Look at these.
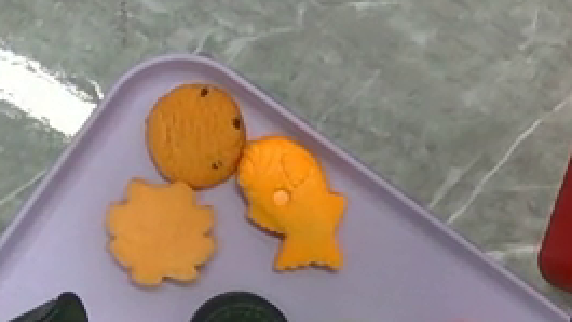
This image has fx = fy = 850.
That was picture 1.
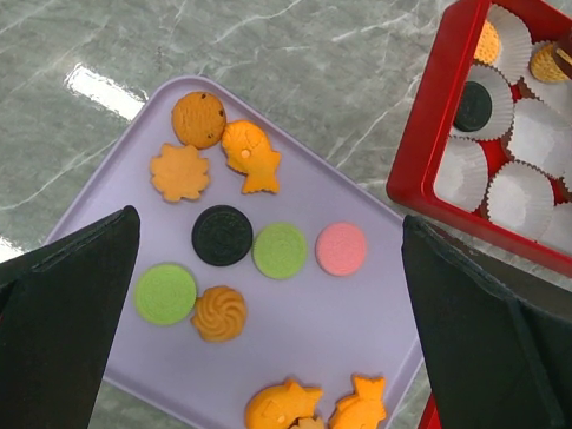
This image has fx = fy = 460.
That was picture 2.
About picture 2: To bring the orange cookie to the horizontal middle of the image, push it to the right.
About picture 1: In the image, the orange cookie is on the left.
